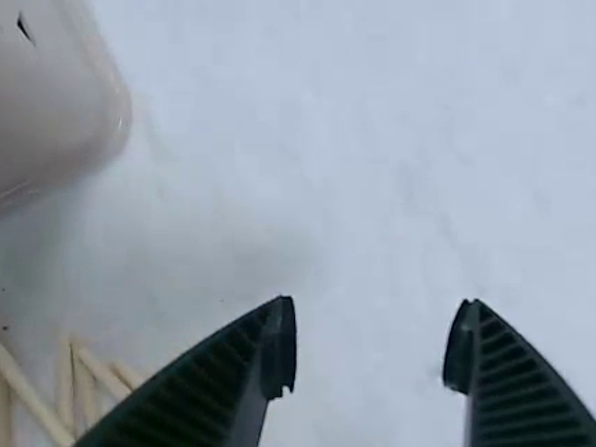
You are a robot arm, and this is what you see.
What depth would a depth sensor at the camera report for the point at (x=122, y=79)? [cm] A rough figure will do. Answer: 20 centimeters.
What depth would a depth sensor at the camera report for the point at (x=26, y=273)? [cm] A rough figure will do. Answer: 20 centimeters.
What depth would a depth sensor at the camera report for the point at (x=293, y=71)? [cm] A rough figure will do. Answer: 19 centimeters.
